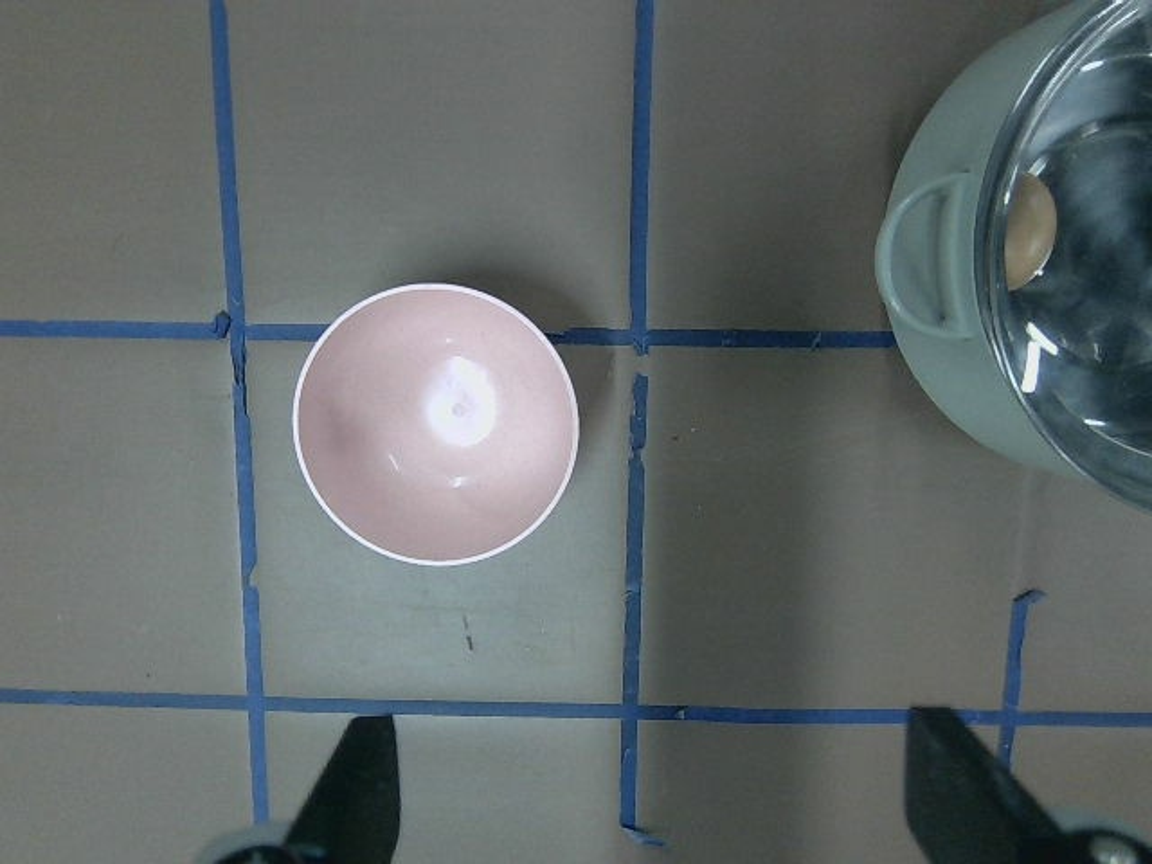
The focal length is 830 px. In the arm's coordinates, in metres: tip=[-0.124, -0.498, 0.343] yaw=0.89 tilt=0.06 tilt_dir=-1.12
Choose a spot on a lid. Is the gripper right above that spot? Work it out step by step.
Lid: pixel (1066, 211)
Going straight down, the gripper lands at: (615, 440)
Error right in the image ≈ 0.240 m
Error up in the image ≈ 0.128 m
Image right, in the arm's axes = (cos(yaw), sin(yaw)) = (cos(0.89), sin(0.89)) = (0.629, 0.777)
Image up, in the arm's axes = (-sin(yaw), cos(yaw)) = (-0.777, 0.629)
Move = error right * image right + error up * image up = 0.240 * (0.629, 0.777) + 0.128 * (-0.777, 0.629) = (0.052, 0.267) m
Target = tip + move = (-0.124, -0.498) + (0.052, 0.267) = (-0.072, -0.231) m
Distance to move = sqrt(0.052^2 + 0.267^2) = 0.272 m
Lined up (within 0.02 m)? 0.272 >= 0.02, so no
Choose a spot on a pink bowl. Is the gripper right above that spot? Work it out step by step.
Pink bowl: pixel (438, 422)
Going straight down, the gripper lands at: (615, 440)
Error right in the image ≈ -0.105 m
Error up in the image ≈ 0.012 m
Image right, in the arm's axes = (cos(yaw), sin(yaw)) = (cos(0.89), sin(0.89)) = (0.629, 0.777)
Image up, in the arm's axes = (-sin(yaw), cos(yaw)) = (-0.777, 0.629)
Move = error right * image right + error up * image up = -0.105 * (0.629, 0.777) + 0.012 * (-0.777, 0.629) = (-0.075, -0.074) m
Target = tip + move = (-0.124, -0.498) + (-0.075, -0.074) = (-0.199, -0.572) m
Distance to move = sqrt((-0.075)^2 + (-0.074)^2) = 0.105 m
Lined up (within 0.02 m)? 0.105 >= 0.02, so no
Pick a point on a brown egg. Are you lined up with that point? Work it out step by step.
Brown egg: pixel (1030, 238)
Going straight down, the gripper lands at: (615, 440)
Error right in the image ≈ 0.200 m
Error up in the image ≈ 0.112 m
Image right, in the arm's axes = (cos(yaw), sin(yaw)) = (cos(0.89), sin(0.89)) = (0.629, 0.777)
Image up, in the arm's axes = (-sin(yaw), cos(yaw)) = (-0.777, 0.629)
Move = error right * image right + error up * image up = 0.200 * (0.629, 0.777) + 0.112 * (-0.777, 0.629) = (0.039, 0.226) m
Target = tip + move = (-0.124, -0.498) + (0.039, 0.226) = (-0.085, -0.272) m
Distance to move = sqrt(0.039^2 + 0.226^2) = 0.229 m
Lined up (within 0.02 m)? 0.229 >= 0.02, so no
